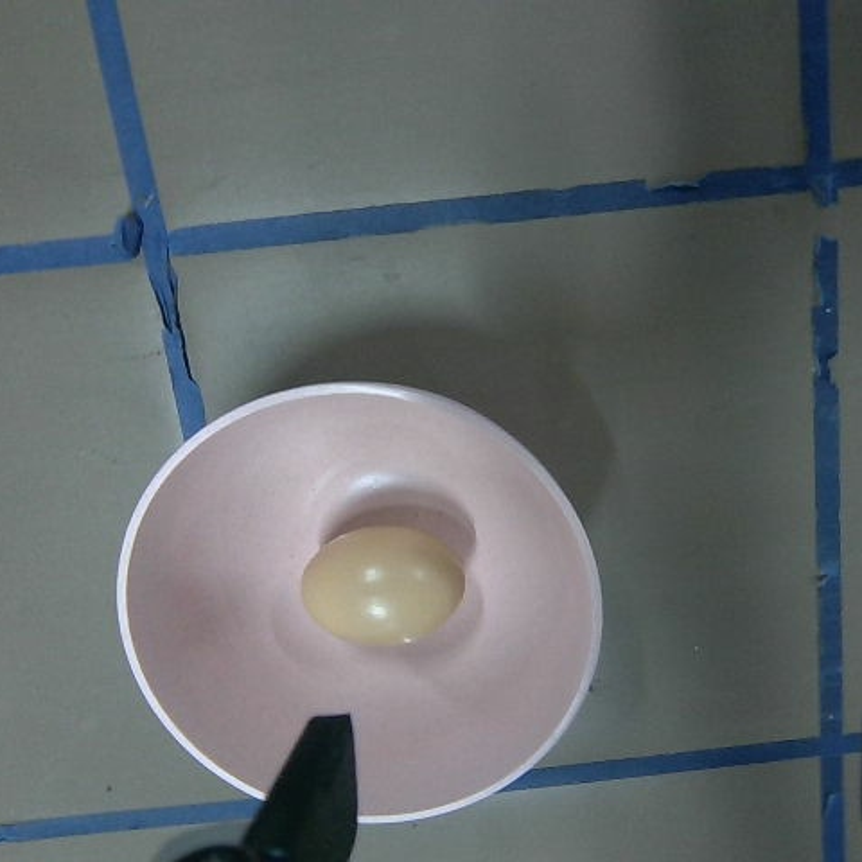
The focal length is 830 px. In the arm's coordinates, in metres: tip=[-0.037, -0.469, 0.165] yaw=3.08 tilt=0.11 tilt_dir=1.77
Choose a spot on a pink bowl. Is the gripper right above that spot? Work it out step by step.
Pink bowl: at (455, 710)
Going straight down, the gripper lands at: (570, 547)
Offset right in the image: about -0.041 m
Offset up in the image: about -0.075 m
Image right, in the arm's axes = (cos(yaw), sin(yaw)) = (cos(3.08), sin(3.08)) = (-0.998, 0.062)
Image up, in the arm's axes = (-sin(yaw), cos(yaw)) = (-0.062, -0.998)
Move = offset right * image right + offset up * image up = -0.041 * (-0.998, 0.062) + (-0.075) * (-0.062, -0.998) = (0.046, 0.072) m
Goal = tip + move = (-0.037, -0.469) + (0.046, 0.072) = (0.009, -0.397) m
Length of the move = sqrt(0.046^2 + 0.072^2) = 0.085 m
Lined up (within 0.02 m)? 0.085 >= 0.02, so no
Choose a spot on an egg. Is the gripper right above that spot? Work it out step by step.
Egg: at (379, 584)
Going straight down, the gripper lands at: (570, 547)
Offset right in the image: about -0.065 m
Offset up in the image: about -0.022 m
Image right, in the arm's axes = (cos(yaw), sin(yaw)) = (cos(3.08), sin(3.08)) = (-0.998, 0.062)
Image up, in the arm's axes = (-sin(yaw), cos(yaw)) = (-0.062, -0.998)
Move = offset right * image right + offset up * image up = -0.065 * (-0.998, 0.062) + (-0.022) * (-0.062, -0.998) = (0.066, 0.018) m
Goal = tip + move = (-0.037, -0.469) + (0.066, 0.018) = (0.029, -0.451) m
Length of the move = sqrt(0.066^2 + 0.018^2) = 0.068 m
Lined up (within 0.02 m)? 0.068 >= 0.02, so no
